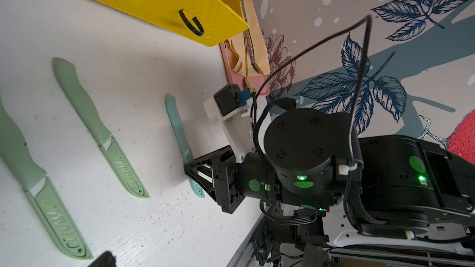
If the arm reached for the image centre instead of the green knife located at [65, 70], which way would it be off from the green knife located at [65, 70], left or right?
A. left
B. right
=> B.
If you covered the half of the photo that doesn't show the green knife located at [65, 70], which half would stay visible, right or left?
A. left
B. right
=> A.
